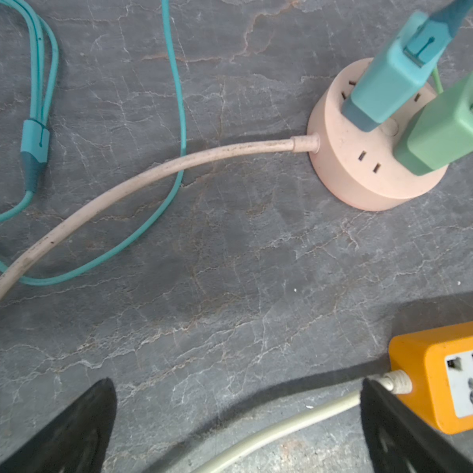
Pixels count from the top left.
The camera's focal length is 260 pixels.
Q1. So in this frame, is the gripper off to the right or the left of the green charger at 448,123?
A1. left

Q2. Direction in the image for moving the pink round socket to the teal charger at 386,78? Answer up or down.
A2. up

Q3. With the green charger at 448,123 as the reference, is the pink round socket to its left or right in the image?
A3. left

